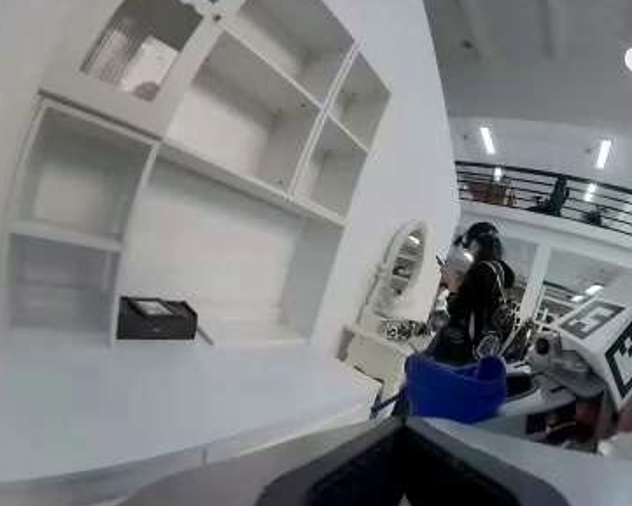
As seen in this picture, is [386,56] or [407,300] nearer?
[386,56]

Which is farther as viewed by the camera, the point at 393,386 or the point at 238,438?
the point at 393,386

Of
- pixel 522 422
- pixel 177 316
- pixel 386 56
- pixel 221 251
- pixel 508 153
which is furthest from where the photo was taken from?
pixel 508 153

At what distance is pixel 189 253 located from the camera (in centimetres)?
92.6

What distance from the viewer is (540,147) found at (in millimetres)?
3841

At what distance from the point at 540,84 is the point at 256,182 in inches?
212.25

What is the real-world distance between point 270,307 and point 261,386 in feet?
1.735

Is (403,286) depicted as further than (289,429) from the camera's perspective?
Yes

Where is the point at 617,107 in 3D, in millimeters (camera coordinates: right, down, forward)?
(4568, -2742, 2278)

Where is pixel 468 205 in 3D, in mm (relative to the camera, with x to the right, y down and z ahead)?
(2725, -958, 4295)

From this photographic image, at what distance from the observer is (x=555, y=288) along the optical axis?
3687 millimetres

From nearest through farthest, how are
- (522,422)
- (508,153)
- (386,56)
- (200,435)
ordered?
(522,422) < (200,435) < (386,56) < (508,153)

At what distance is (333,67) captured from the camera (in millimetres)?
877

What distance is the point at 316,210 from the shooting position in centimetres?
94.3

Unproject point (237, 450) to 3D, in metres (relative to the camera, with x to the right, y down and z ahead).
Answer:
(-0.190, 0.396, 0.478)

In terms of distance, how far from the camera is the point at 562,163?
11.718ft

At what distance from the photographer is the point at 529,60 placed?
3.070 metres

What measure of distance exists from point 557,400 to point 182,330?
2.951 ft

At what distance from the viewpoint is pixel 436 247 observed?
7.673ft

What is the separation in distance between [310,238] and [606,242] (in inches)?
182.79

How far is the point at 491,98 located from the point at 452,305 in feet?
16.412

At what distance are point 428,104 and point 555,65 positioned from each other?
12.469 ft

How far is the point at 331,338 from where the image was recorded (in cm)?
151.5
